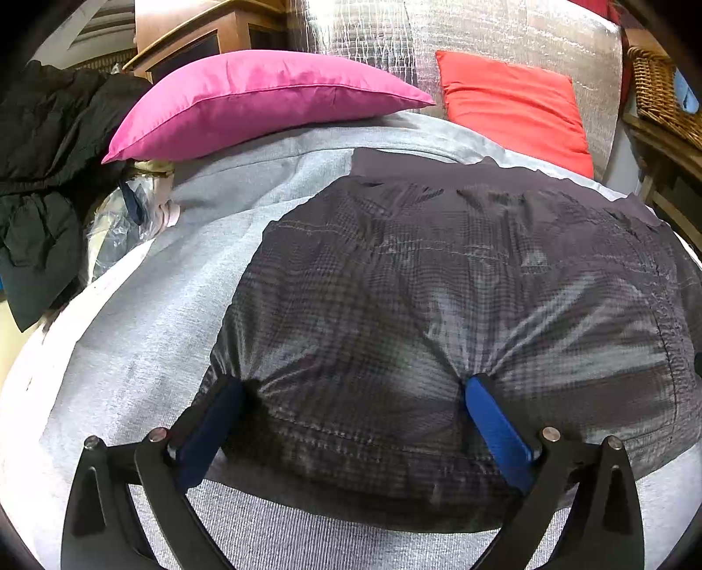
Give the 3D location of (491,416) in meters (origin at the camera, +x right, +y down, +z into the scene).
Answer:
(0.050, 0.041, 0.080)

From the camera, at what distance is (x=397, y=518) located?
74 mm

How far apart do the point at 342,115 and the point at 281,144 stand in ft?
0.28

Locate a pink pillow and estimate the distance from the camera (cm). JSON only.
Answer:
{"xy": [259, 96], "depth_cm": 20.9}

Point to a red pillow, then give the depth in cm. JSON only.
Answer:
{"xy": [513, 105], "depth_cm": 40.4}

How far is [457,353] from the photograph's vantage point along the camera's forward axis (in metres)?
0.11

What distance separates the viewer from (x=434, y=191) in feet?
0.66

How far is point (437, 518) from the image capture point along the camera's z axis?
72 millimetres

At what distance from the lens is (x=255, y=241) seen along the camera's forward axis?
224mm

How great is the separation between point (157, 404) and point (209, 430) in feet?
0.28

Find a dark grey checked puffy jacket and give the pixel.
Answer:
(461, 285)

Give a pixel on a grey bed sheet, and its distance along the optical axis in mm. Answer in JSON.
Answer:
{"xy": [145, 316], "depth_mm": 181}

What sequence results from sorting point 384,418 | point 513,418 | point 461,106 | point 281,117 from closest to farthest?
point 513,418, point 384,418, point 281,117, point 461,106

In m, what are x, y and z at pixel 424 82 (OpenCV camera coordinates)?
(0.191, -0.573, 0.523)

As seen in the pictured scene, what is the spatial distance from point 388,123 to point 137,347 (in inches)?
14.93

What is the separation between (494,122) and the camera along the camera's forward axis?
419 millimetres

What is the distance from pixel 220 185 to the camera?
11.83 inches

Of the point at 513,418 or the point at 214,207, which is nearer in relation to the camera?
the point at 513,418

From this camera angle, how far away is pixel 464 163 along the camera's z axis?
0.975ft

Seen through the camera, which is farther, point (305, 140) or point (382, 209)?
point (305, 140)

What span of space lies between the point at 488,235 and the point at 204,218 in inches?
12.63
